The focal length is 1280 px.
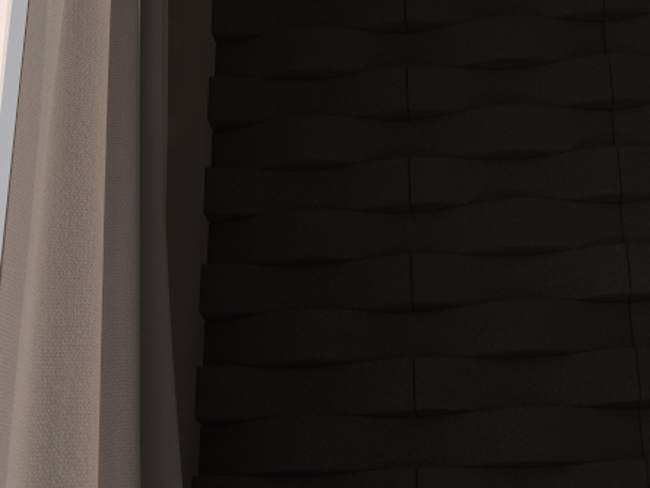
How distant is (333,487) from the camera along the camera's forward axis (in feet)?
7.54

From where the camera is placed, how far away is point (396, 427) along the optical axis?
91.6 inches

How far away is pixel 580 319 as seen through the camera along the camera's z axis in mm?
2328

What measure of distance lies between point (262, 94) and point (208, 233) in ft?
0.98

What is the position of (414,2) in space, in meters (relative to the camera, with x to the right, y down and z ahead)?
(0.18, -0.49, 2.59)

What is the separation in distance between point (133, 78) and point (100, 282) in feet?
1.13

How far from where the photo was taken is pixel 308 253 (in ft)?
7.95

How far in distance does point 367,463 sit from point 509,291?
0.41 meters

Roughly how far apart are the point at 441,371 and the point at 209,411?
0.42 m

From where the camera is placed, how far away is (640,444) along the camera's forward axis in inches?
88.9

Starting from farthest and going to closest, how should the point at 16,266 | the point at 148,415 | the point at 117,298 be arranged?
the point at 148,415 → the point at 117,298 → the point at 16,266

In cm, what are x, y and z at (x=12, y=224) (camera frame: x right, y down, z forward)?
(-35, -2, 148)

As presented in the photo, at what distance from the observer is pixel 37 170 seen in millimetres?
1547

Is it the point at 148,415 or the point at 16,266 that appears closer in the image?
the point at 16,266

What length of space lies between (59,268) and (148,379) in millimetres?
504

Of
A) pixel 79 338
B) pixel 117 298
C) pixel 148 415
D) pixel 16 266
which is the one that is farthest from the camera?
pixel 148 415

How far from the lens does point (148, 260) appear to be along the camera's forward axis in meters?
2.16

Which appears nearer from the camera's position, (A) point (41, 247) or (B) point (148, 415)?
(A) point (41, 247)

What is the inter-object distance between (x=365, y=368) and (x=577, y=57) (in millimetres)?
747

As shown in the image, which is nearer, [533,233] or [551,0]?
[533,233]

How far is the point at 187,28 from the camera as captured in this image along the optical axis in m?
2.74

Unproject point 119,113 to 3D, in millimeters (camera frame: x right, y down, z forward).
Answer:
(-284, -182, 1807)

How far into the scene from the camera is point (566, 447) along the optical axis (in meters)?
2.24
